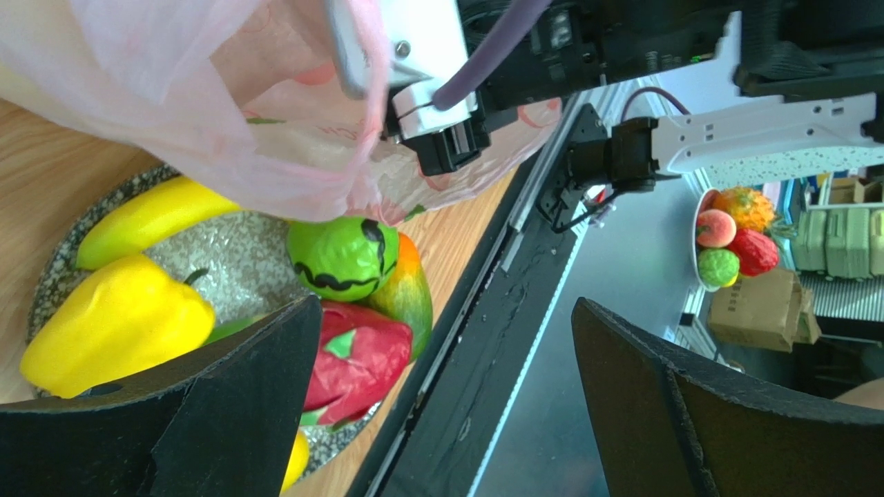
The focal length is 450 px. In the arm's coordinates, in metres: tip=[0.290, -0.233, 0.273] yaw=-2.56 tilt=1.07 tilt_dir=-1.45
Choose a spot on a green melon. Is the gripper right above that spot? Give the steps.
Green melon: at (342, 256)
Going straight down, the gripper lands at: (238, 281)
Offset right in the picture ≈ 0.043 m
Offset up in the picture ≈ 0.021 m
Picture right, in the arm's axes = (cos(yaw), sin(yaw)) = (cos(-2.56), sin(-2.56)) = (-0.836, -0.549)
Picture up, in the arm's axes = (-sin(yaw), cos(yaw)) = (0.549, -0.836)
Move = offset right · picture right + offset up · picture up = 0.043 · (-0.836, -0.549) + 0.021 · (0.549, -0.836) = (-0.024, -0.041) m
Target = tip + move = (0.290, -0.233) + (-0.024, -0.041) = (0.266, -0.274) m
Distance to move = √((-0.024)² + (-0.041)²) = 0.048 m
Lined up (within 0.02 m)? 0.048 ≥ 0.02, so no
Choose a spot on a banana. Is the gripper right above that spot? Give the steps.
Banana: at (145, 218)
Going straight down, the gripper lands at: (238, 281)
Offset right in the picture ≈ -0.066 m
Offset up in the picture ≈ 0.042 m
Picture right, in the arm's axes = (cos(yaw), sin(yaw)) = (cos(-2.56), sin(-2.56)) = (-0.836, -0.549)
Picture up, in the arm's axes = (-sin(yaw), cos(yaw)) = (0.549, -0.836)
Move = offset right · picture right + offset up · picture up = -0.066 · (-0.836, -0.549) + 0.042 · (0.549, -0.836) = (0.078, 0.001) m
Target = tip + move = (0.290, -0.233) + (0.078, 0.001) = (0.368, -0.232) m
Distance to move = √(0.078² + 0.001²) = 0.078 m
Lined up (within 0.02 m)? 0.078 ≥ 0.02, so no
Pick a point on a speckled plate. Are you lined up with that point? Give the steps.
Speckled plate: at (224, 253)
Going straight down, the gripper lands at: (238, 281)
Offset right in the picture ≈ -0.012 m
Offset up in the picture ≈ 0.022 m
Picture right, in the arm's axes = (cos(yaw), sin(yaw)) = (cos(-2.56), sin(-2.56)) = (-0.836, -0.549)
Picture up, in the arm's axes = (-sin(yaw), cos(yaw)) = (0.549, -0.836)
Move = offset right · picture right + offset up · picture up = -0.012 · (-0.836, -0.549) + 0.022 · (0.549, -0.836) = (0.022, -0.012) m
Target = tip + move = (0.290, -0.233) + (0.022, -0.012) = (0.312, -0.245) m
Distance to move = √(0.022² + (-0.012)²) = 0.025 m
Lined up (within 0.02 m)? 0.025 ≥ 0.02, so no
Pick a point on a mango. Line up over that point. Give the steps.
Mango: at (407, 295)
Going straight down, the gripper lands at: (238, 281)
Offset right in the picture ≈ 0.121 m
Offset up in the picture ≈ -0.011 m
Picture right, in the arm's axes = (cos(yaw), sin(yaw)) = (cos(-2.56), sin(-2.56)) = (-0.836, -0.549)
Picture up, in the arm's axes = (-sin(yaw), cos(yaw)) = (0.549, -0.836)
Move = offset right · picture right + offset up · picture up = 0.121 · (-0.836, -0.549) + (-0.011) · (0.549, -0.836) = (-0.107, -0.057) m
Target = tip + move = (0.290, -0.233) + (-0.107, -0.057) = (0.183, -0.290) m
Distance to move = √((-0.107)² + (-0.057)²) = 0.121 m
Already lined up (within 0.02 m)? 0.121 ≥ 0.02, so no
